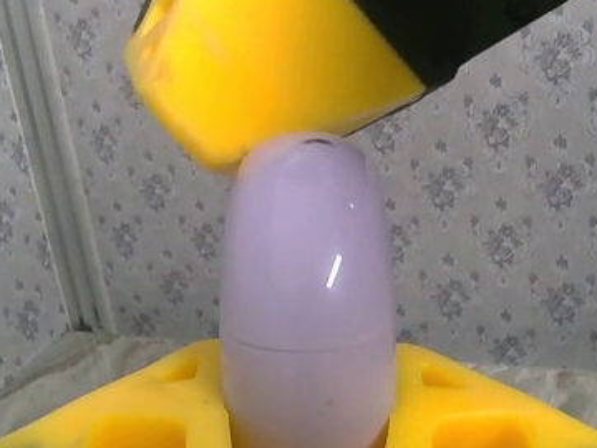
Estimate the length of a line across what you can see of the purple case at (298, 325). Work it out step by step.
True size ~ 1.9 cm
Opposite edges: (219, 325), (393, 325)
Size in the image = 393 - 219 = 174 px
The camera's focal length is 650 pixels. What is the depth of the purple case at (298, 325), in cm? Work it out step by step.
Depth = focal length * true size / size in the image = 650 * 1.9 / 174 = 7.1 cm
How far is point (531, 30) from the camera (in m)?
0.61
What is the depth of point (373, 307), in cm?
6.9
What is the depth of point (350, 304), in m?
0.07
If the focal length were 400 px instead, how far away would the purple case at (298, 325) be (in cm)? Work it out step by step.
Depth = focal length * true size / size in the image = 400 * 1.9 / 174 = 4.4 cm
